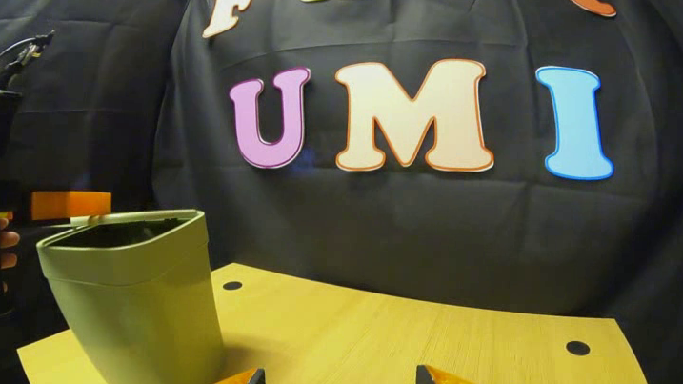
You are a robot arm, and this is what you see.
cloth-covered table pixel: Not in view.
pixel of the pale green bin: x=137, y=304
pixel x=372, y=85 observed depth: 72.5 cm.
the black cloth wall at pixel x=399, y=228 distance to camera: 71.2 cm.
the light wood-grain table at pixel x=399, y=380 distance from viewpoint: 38.0 cm.
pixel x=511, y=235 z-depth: 59.8 cm.
